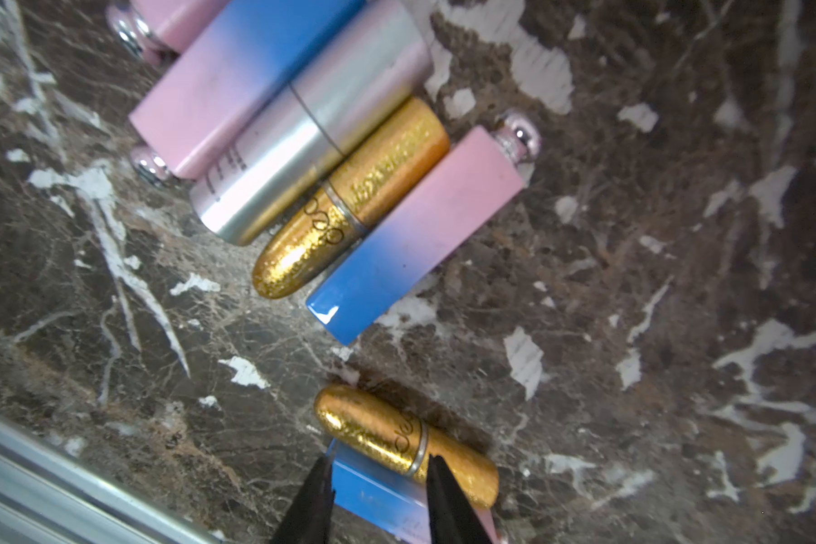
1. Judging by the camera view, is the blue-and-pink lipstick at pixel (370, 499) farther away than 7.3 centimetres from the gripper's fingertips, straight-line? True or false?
False
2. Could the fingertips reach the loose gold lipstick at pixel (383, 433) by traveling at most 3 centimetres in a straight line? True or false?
True
